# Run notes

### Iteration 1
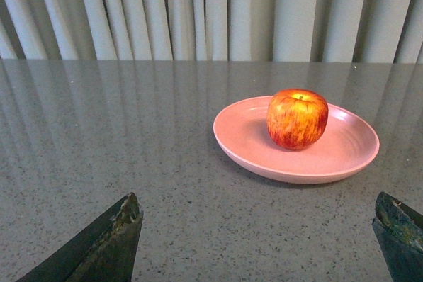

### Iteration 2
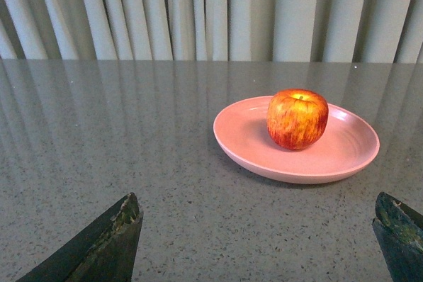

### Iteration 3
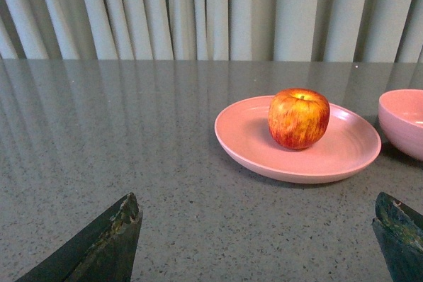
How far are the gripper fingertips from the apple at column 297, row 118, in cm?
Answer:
21.4 centimetres
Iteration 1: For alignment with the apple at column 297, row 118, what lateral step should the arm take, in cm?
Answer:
6.7 centimetres to the right
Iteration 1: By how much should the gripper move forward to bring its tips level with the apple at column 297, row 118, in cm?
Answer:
19.3 centimetres
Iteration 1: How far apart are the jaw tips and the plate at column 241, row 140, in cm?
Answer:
25.5 centimetres
